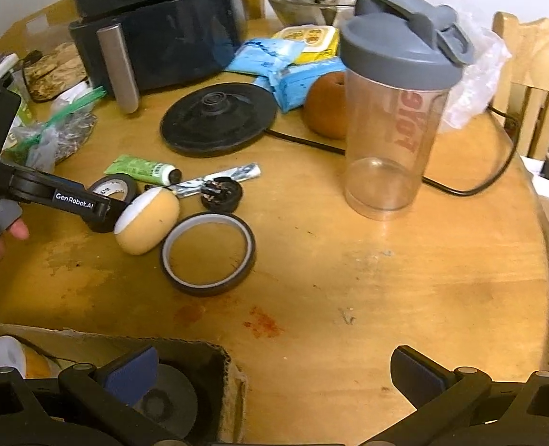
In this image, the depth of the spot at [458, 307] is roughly 27.0 cm.
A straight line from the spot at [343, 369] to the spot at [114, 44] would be 44.9 cm long.
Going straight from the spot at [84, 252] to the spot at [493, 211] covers 43.5 cm.
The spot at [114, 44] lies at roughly 38.6 cm from the camera.
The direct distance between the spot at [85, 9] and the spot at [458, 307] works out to 62.2 cm.
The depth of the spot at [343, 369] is 25.0 cm.
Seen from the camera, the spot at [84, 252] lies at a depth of 34.2 cm.
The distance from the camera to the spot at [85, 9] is 42.3 cm.
